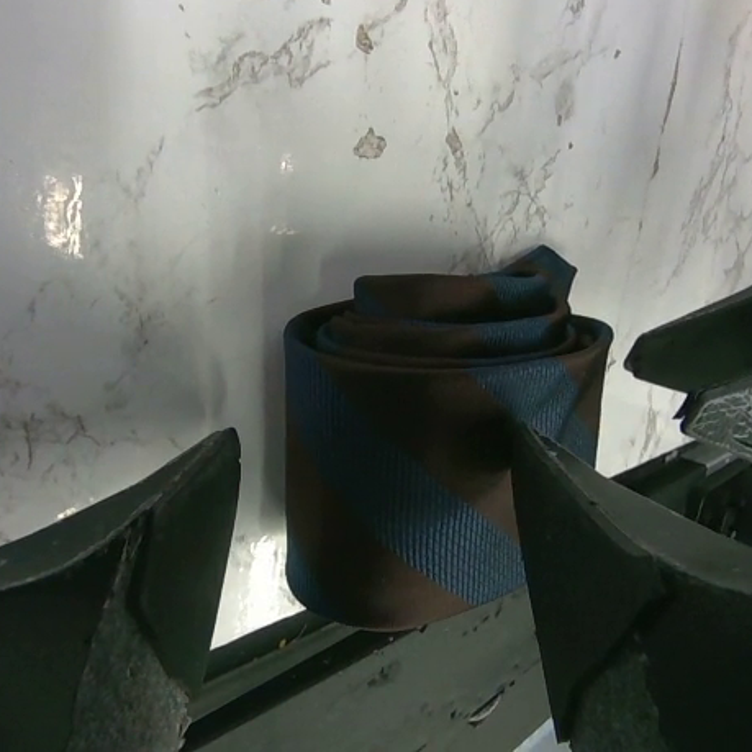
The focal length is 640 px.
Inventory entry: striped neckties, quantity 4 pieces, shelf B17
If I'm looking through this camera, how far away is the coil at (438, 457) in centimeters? 14.2
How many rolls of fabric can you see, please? There is one roll of fabric.
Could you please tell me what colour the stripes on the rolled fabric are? The stripes are blue and dark brown.
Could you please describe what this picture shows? A rolled-up striped strip of fabric, which looks like a necktie, stands on a glossy marble-patterned surface with dark gripper fingers around it.
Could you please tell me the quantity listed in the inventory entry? 4 pieces
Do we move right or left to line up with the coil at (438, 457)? right
